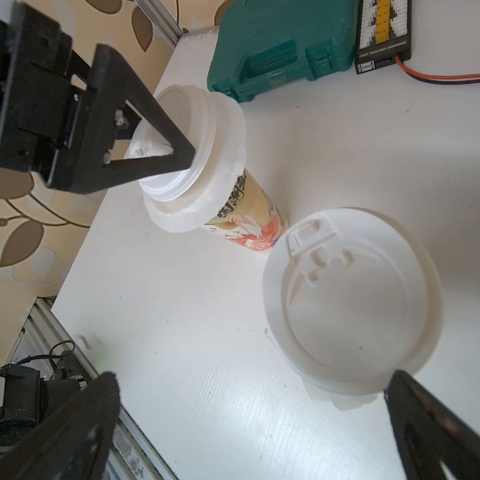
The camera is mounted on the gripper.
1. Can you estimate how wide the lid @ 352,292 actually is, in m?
About 0.081 m.
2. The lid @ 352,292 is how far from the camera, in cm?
About 13.3 cm.
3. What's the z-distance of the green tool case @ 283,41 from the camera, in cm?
About 41.1 cm.
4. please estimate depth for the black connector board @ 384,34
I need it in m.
About 0.357 m.
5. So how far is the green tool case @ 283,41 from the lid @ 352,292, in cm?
About 41.1 cm.
